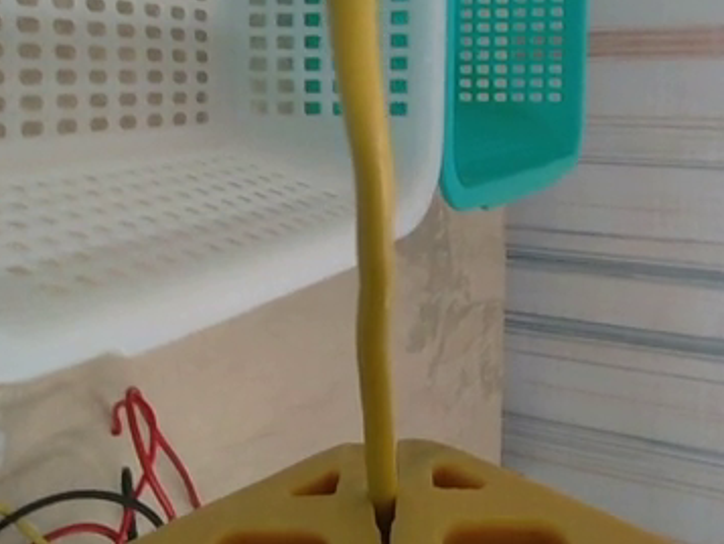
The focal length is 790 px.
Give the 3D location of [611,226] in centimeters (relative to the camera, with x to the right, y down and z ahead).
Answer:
(25.6, -4.7, 80.5)

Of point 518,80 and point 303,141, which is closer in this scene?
point 303,141

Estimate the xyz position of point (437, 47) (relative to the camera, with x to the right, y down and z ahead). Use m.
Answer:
(0.034, -0.103, 0.353)

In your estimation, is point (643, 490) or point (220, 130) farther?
point (643, 490)

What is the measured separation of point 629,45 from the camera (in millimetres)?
757

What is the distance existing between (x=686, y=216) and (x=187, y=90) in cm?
57.3

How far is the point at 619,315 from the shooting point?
821 mm

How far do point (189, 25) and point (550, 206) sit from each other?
0.56 m

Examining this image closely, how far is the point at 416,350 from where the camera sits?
62.8 centimetres

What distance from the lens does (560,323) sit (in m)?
0.85

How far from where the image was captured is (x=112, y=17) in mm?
312

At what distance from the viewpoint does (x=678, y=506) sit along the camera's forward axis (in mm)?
836

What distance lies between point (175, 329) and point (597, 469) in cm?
73.7

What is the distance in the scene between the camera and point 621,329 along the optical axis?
0.82m

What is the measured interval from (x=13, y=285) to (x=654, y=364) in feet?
2.41

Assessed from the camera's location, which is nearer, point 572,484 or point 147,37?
point 147,37

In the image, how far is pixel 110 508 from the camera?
0.36 m
